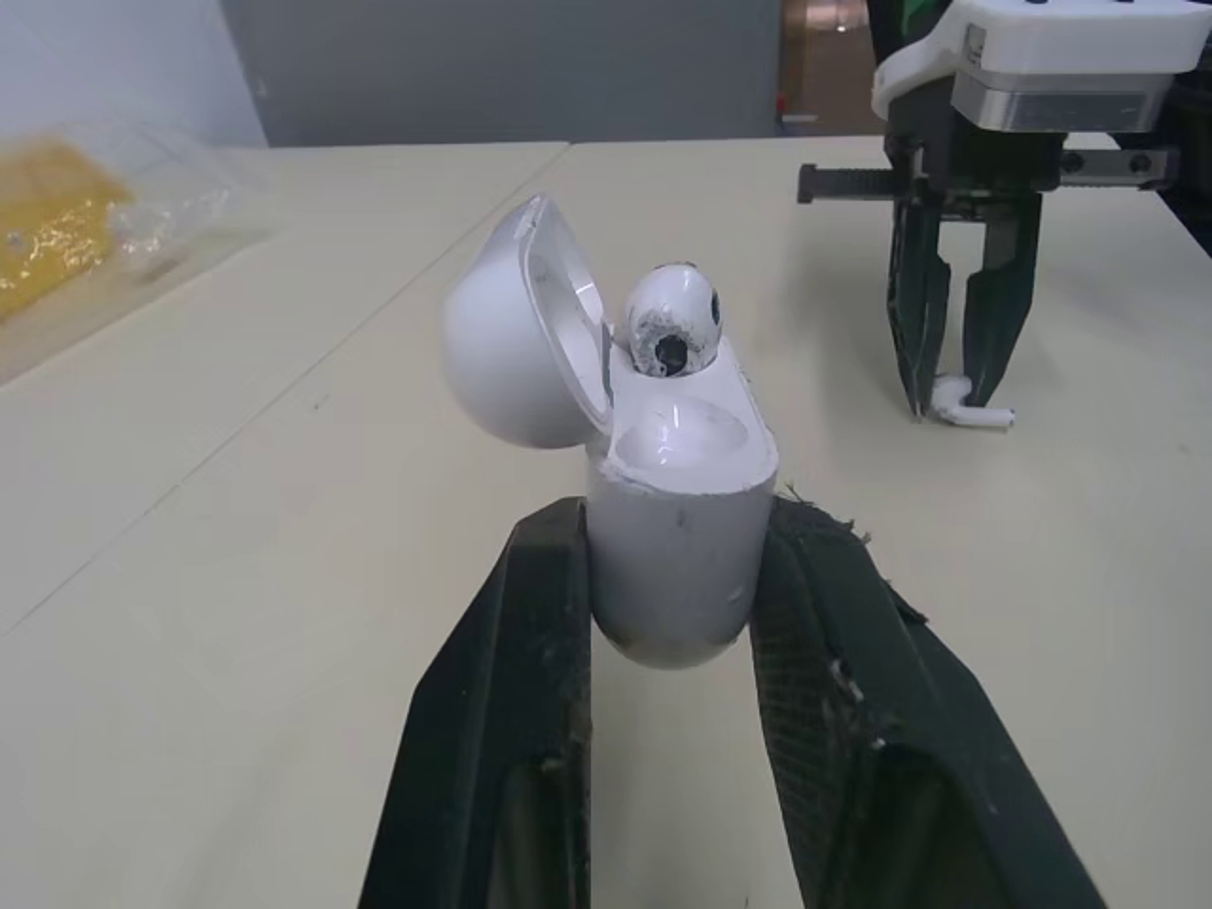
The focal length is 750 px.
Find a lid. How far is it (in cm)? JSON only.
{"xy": [527, 336], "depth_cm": 7.0}
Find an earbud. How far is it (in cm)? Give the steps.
Pixel: (671, 317)
Opposite edges: (625, 320), (720, 320)
Apparent size = 720 - 625 = 95 px
Physical size: about 1.1 cm
Distance from the camera = focal length * physical size / apparent size = 750 * 1.1 / 95 = 8.7 cm
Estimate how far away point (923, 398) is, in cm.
26.2
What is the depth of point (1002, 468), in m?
0.243
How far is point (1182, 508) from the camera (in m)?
0.226
